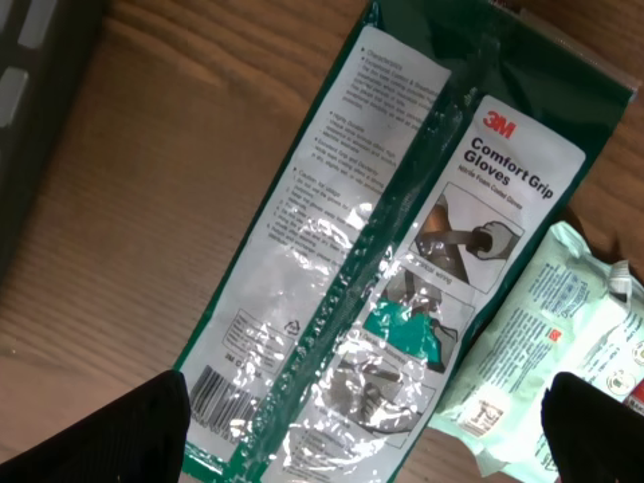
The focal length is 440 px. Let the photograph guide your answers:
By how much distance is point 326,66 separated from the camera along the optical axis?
22.7cm

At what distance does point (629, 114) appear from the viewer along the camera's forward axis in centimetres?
20.9

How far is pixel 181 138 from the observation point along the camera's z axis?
24.2cm

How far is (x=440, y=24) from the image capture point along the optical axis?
0.691ft

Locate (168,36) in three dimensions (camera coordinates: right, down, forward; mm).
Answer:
(-80, -108, 237)

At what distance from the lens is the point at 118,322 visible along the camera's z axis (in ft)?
0.85

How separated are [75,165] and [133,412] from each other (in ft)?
0.71

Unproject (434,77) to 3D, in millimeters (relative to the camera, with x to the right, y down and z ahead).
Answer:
(55, -80, 209)

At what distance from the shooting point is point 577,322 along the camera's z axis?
0.20 m

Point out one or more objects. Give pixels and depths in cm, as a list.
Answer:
- green glove packet (400,269): 21.6 cm

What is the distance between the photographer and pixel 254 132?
236mm

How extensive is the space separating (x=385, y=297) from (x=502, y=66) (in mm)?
128

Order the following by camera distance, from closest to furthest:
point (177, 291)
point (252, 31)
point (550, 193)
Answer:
point (550, 193) → point (252, 31) → point (177, 291)

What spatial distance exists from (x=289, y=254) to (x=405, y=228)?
0.06 meters

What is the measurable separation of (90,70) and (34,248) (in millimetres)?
105

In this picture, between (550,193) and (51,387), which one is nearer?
(550,193)

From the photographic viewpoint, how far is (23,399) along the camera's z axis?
0.901ft

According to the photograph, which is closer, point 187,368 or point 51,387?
point 187,368
